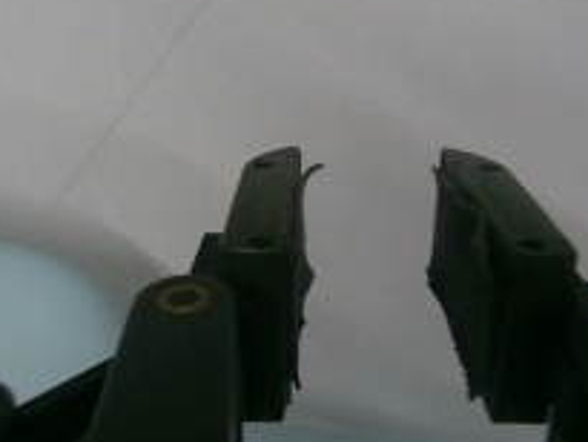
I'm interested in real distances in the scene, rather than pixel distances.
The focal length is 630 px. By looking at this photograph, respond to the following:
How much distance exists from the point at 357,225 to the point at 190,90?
62 mm

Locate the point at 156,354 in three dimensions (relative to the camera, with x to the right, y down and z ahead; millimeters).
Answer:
(-14, 14, 66)

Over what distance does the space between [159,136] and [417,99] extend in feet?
0.24

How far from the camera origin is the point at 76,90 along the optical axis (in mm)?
181

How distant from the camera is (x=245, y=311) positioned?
80 mm

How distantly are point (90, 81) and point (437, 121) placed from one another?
0.329 feet

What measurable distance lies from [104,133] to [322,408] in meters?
0.10

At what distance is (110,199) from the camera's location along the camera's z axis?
17.2 centimetres

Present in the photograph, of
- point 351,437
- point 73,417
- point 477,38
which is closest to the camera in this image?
point 73,417

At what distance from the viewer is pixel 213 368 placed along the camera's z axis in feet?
0.21

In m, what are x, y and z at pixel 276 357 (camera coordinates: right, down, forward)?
(-0.002, 0.018, 0.082)

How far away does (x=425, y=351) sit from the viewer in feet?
0.51

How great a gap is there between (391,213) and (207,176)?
0.05 meters

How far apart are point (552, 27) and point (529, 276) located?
12.8 cm

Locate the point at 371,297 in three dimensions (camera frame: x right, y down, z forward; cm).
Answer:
(2.0, 1.9, 16.1)

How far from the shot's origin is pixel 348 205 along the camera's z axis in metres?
0.17

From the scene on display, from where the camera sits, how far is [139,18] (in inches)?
7.30

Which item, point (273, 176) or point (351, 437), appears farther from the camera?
point (351, 437)

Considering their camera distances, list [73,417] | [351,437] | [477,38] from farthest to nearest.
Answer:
1. [477,38]
2. [351,437]
3. [73,417]

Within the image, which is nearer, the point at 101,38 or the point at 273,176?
the point at 273,176

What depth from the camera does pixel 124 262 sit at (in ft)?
0.55

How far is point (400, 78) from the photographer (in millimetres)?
174

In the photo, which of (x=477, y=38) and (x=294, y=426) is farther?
(x=477, y=38)
